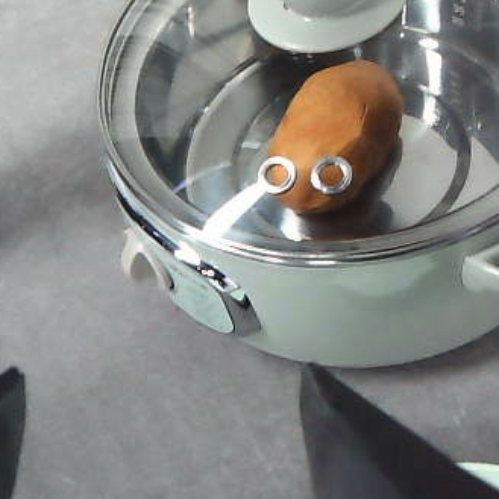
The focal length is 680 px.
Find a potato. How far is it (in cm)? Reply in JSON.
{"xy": [345, 116], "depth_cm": 35.0}
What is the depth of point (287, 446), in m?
0.373
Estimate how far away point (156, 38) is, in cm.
39.3
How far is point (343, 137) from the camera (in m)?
0.346
